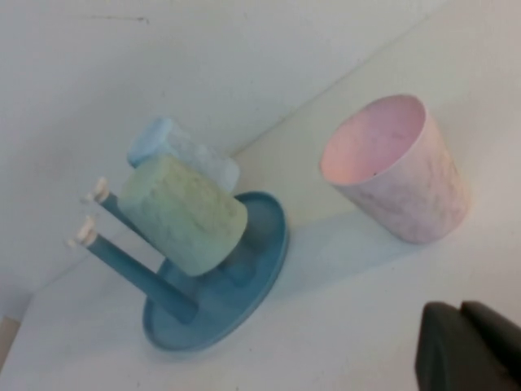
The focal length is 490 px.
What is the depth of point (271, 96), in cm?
62.2
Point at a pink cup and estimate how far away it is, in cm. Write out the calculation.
Pixel: (393, 134)
Edges: (356, 114), (438, 238)
Size in pixels = √((438 - 356)² + (238 - 114)²) = 149 px
Real size ≈ 10.7 cm
Depth = focal length · real size / size in pixels = 490 · 10.7 / 149 = 35.2 cm
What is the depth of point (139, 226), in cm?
39.5
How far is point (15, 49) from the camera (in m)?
0.554
